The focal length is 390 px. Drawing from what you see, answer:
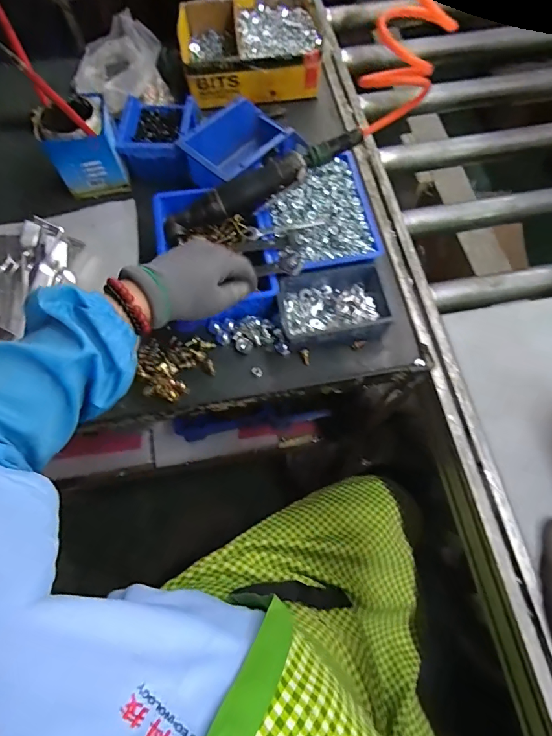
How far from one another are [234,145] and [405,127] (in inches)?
24.90

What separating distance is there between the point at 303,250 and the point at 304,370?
15.9 cm

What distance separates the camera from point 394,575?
22.56 inches

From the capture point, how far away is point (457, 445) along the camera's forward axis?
1.635ft

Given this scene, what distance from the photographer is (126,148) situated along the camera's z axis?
60.7cm

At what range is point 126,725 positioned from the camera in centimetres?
16.9

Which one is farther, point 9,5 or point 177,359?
point 9,5

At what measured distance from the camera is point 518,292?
0.598 metres

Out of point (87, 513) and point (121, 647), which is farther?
point (87, 513)

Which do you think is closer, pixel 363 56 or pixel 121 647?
pixel 121 647

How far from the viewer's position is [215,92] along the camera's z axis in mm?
703

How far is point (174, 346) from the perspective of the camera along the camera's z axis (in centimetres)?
54.0

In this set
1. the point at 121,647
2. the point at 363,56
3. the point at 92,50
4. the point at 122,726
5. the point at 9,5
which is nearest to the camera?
the point at 122,726

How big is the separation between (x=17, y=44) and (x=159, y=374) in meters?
0.464

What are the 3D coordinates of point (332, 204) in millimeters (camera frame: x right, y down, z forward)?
(80, -231, 561)

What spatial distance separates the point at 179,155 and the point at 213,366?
1.109 feet

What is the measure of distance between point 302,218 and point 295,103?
1.071 ft

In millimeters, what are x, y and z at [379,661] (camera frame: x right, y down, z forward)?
(153, 433, 571)

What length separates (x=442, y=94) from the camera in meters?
0.794

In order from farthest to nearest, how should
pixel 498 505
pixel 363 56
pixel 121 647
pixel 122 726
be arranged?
pixel 363 56 > pixel 498 505 > pixel 121 647 > pixel 122 726

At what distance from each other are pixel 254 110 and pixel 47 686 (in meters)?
0.742

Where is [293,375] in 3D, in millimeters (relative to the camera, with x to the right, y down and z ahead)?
(24, 10, 524)

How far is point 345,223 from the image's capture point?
0.545m
